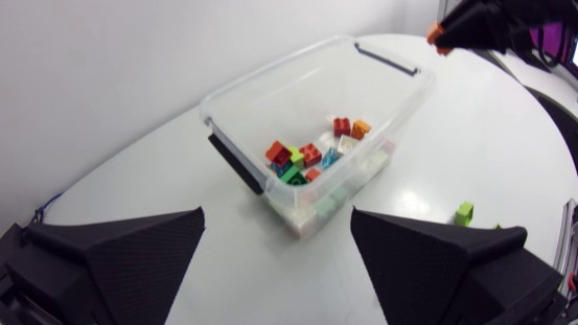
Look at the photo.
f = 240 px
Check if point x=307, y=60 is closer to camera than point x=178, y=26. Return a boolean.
True
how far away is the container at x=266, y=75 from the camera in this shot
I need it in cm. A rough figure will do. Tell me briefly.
31 cm, roughly.
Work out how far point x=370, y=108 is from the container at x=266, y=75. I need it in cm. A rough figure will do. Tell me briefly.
Estimated: 21 cm.
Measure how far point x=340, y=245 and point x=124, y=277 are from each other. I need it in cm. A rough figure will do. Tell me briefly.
Best guess: 31 cm.
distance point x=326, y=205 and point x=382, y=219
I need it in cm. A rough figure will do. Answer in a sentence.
My estimate is 23 cm.
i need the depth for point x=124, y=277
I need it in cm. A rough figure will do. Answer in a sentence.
Point x=124, y=277 sits about 5 cm away.
